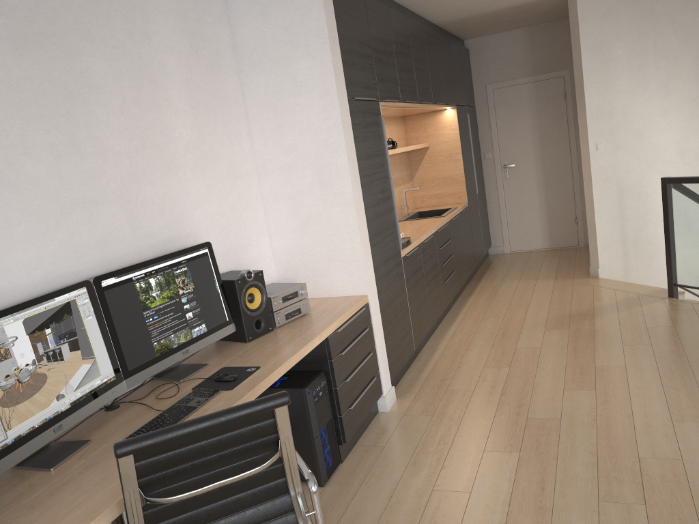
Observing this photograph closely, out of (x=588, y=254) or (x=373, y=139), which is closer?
(x=373, y=139)

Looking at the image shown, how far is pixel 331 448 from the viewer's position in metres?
3.07

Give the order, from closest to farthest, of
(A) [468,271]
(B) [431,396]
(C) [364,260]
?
(C) [364,260] → (B) [431,396] → (A) [468,271]

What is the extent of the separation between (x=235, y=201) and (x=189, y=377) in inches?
46.4

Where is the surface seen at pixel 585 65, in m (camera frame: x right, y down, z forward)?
(2.19, -1.82, 5.62)

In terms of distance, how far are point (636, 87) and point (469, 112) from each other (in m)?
1.86

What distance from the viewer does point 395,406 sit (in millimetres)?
3788

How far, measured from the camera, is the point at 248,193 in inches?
142

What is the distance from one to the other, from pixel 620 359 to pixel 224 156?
2.82m

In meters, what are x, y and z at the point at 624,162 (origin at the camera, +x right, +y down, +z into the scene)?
(2.70, -0.98, 5.94)

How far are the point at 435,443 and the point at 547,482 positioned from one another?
0.67m

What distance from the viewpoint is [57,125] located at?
234 cm

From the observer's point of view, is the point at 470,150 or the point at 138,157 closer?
the point at 138,157

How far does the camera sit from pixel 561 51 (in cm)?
708

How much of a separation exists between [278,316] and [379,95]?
178 centimetres

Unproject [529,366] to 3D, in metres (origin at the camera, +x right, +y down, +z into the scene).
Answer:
(1.21, 0.71, 4.08)

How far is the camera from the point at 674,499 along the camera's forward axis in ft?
8.18

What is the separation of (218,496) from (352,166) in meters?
2.22

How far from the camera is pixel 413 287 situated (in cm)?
449

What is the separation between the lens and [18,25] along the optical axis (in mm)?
2214

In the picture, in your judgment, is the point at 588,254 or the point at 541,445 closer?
the point at 541,445

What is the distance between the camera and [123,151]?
105 inches

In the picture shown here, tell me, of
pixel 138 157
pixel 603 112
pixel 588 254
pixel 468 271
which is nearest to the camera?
pixel 138 157
